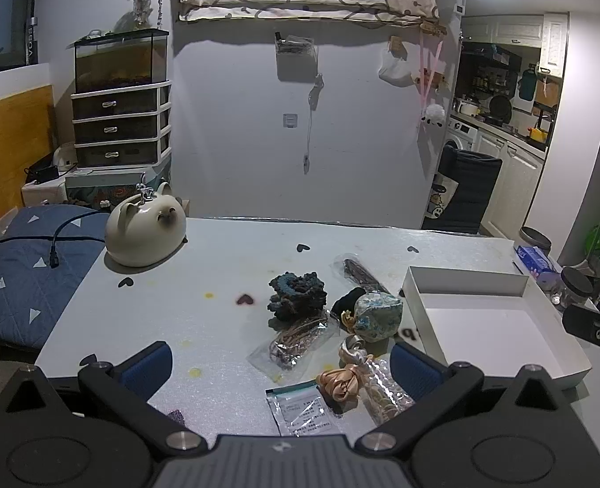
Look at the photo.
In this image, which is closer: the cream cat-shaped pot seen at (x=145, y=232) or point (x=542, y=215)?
cream cat-shaped pot seen at (x=145, y=232)
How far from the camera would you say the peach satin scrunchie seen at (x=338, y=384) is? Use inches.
14.6
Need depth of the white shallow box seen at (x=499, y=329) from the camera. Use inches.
20.5
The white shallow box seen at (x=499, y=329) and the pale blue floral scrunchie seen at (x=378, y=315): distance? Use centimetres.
27.7
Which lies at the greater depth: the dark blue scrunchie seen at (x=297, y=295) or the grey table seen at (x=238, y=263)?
grey table
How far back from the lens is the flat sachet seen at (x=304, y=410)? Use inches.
14.3
